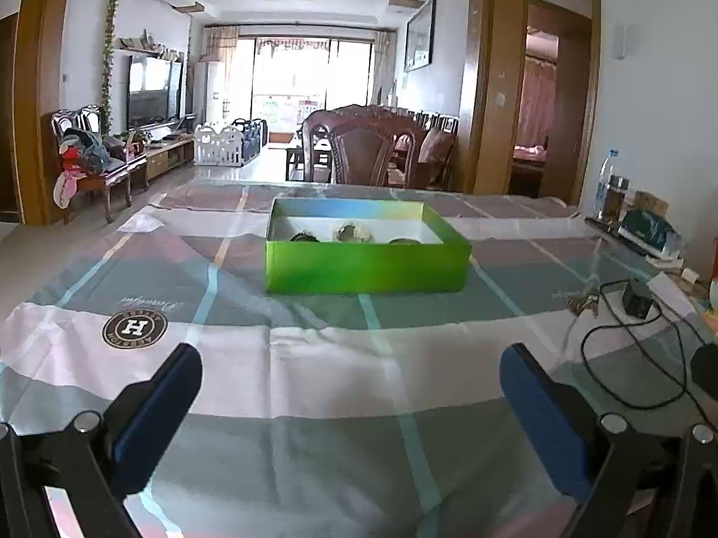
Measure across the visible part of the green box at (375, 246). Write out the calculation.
Physical size ≈ 26.9 cm
Edge pixels: (266, 246), (471, 246)
Size in pixels = 471 - 266 = 205 px
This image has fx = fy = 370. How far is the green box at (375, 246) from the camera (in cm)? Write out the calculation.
Distance from the camera = focal length × physical size / size in pixels = 370 × 26.9 / 205 = 48.6 cm
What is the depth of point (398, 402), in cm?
30.8
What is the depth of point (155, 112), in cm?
434.4
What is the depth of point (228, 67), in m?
5.22
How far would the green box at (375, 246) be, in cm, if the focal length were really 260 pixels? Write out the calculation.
Distance from the camera = focal length × physical size / size in pixels = 260 × 26.9 / 205 = 34.1 cm
